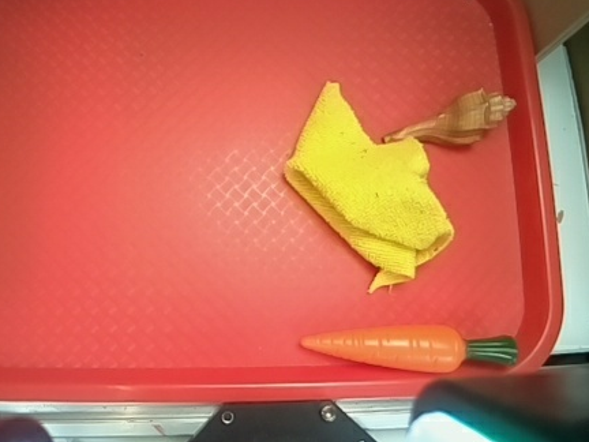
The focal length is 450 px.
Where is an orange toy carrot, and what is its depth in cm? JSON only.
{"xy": [402, 347], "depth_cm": 27.5}
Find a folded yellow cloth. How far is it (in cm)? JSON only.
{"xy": [372, 190], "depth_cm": 27.3}
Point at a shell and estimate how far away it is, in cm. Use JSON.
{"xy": [465, 119], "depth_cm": 29.4}
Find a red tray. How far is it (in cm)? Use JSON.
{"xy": [102, 203], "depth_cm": 29.7}
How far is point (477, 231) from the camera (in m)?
0.306
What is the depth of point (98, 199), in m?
0.298
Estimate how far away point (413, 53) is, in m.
0.313
